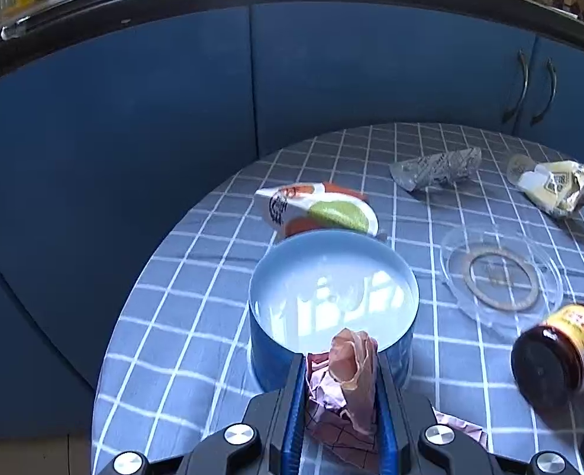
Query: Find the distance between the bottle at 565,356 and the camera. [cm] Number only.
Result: 12.2
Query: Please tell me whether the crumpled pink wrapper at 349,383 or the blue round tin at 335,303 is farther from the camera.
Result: blue round tin
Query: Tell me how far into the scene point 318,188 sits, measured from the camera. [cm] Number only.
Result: 22.6
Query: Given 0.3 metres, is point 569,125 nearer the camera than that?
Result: Nope
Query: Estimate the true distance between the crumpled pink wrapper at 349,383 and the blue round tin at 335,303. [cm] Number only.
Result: 5.4
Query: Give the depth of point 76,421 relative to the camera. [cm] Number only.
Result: 60.2
